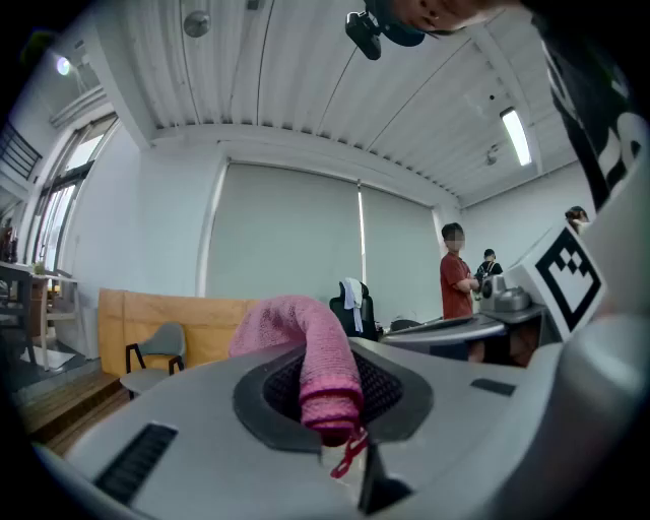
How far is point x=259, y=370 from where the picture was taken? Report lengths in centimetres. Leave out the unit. 5.9
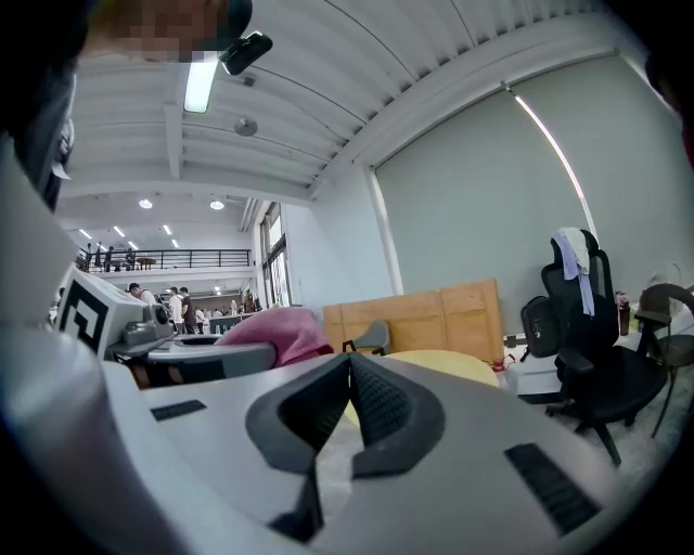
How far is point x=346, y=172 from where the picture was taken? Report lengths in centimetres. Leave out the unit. 207.6
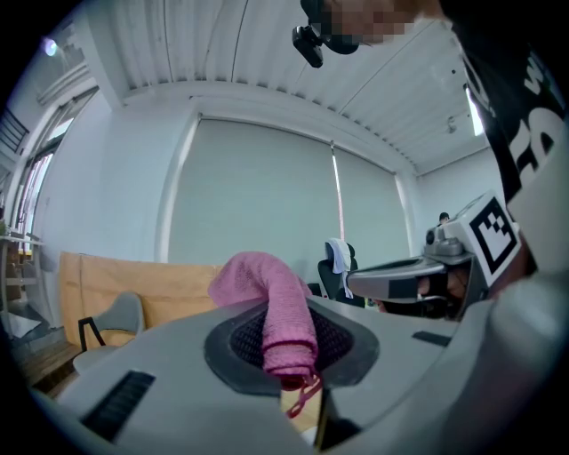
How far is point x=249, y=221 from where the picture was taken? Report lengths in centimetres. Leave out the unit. 119.0
